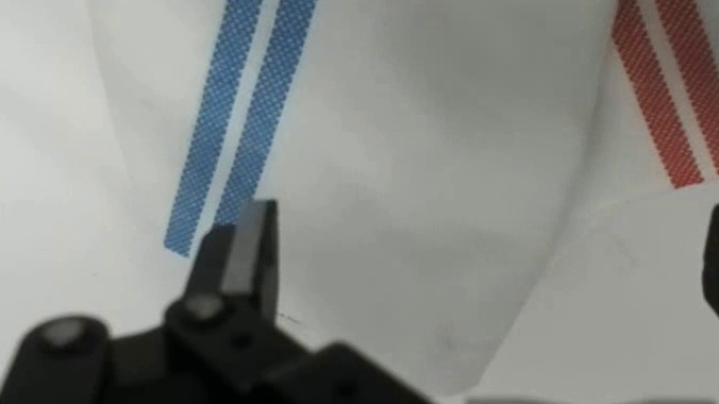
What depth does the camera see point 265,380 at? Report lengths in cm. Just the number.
9.7
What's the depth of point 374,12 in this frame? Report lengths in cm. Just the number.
22.5
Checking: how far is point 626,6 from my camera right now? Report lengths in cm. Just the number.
22.4
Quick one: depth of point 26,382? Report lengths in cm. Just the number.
10.0
